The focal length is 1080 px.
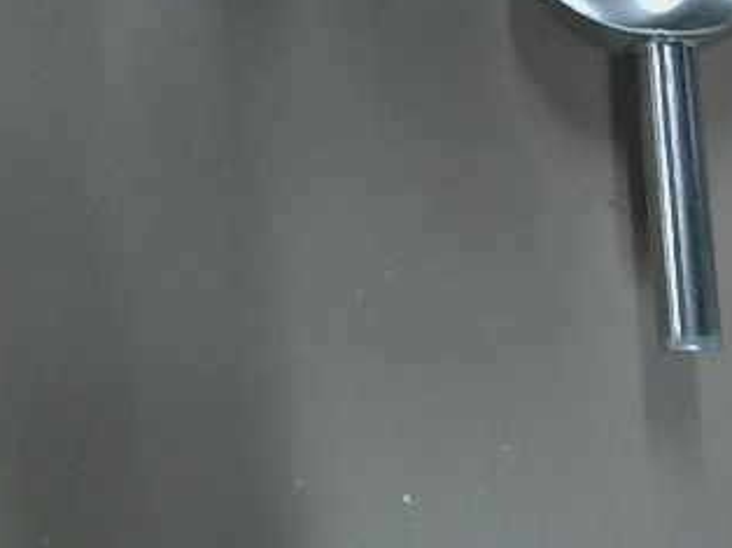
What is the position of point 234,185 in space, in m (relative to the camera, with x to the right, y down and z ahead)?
(-0.044, -0.030, 0.369)

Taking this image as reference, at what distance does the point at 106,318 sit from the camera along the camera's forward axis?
0.370 metres

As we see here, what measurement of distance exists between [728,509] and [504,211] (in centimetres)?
12.6

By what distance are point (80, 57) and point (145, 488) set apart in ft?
0.480

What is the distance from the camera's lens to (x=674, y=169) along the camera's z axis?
0.312m

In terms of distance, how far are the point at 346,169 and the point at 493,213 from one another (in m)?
0.052

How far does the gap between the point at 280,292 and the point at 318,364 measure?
0.027 metres

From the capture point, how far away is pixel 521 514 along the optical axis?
363 millimetres

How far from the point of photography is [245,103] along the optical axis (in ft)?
1.210

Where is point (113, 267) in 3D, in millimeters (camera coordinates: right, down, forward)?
(-84, -3, 370)

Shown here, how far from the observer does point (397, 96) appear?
1.202 feet

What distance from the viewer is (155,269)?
37.0 cm

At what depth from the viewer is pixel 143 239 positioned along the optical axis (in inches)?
14.57

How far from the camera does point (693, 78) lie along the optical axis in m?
0.319

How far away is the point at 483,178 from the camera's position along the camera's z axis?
14.35 inches

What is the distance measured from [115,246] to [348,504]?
0.117 m

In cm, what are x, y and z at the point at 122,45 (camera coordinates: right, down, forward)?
(-8.2, -7.8, 37.1)

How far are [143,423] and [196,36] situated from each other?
0.431 ft
